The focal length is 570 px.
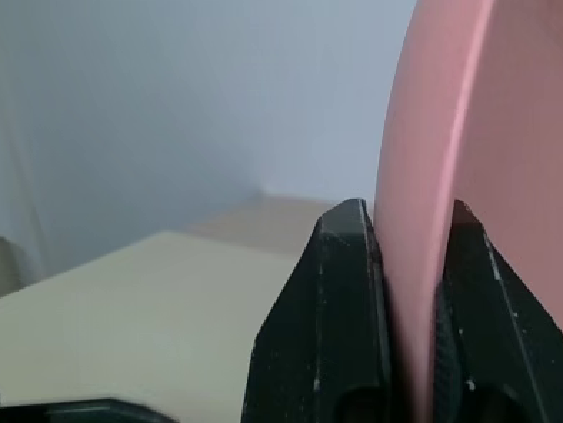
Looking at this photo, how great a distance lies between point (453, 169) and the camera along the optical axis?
6.2 cm

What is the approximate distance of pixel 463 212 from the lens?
0.246 feet

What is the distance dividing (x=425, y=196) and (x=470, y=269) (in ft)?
0.035

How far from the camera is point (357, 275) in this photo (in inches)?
2.66

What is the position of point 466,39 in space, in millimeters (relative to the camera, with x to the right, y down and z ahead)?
(21, -20, 62)

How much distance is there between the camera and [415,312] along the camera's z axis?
0.065 metres

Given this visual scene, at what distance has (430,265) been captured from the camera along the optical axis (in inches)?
2.53

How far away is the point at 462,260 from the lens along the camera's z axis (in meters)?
0.067

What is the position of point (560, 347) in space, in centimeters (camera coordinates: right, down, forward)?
(3.1, 1.5, 6.1)

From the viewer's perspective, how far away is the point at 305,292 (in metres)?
0.068

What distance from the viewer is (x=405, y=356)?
0.066 meters

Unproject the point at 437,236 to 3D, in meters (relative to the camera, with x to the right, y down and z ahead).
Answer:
(0.018, 0.003, 0.064)

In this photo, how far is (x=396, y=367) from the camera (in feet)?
0.221

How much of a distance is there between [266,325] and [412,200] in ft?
0.073
